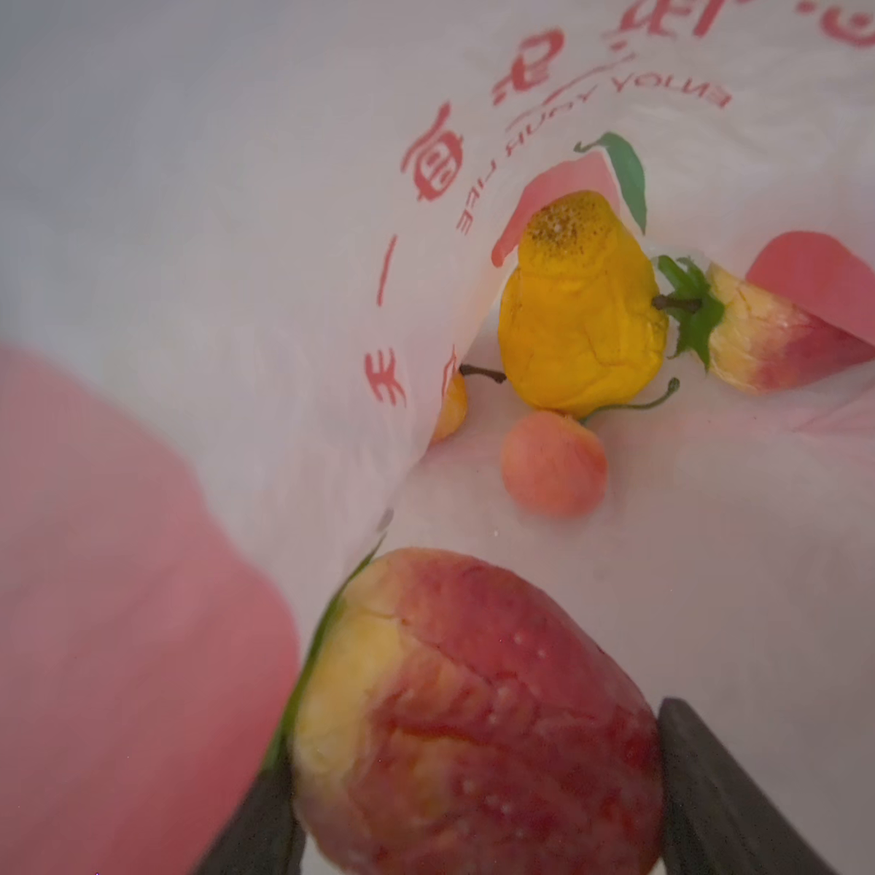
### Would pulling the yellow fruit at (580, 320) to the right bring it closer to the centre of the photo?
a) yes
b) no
b

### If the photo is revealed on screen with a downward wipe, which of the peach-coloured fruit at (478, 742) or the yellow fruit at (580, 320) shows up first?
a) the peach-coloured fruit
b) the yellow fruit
b

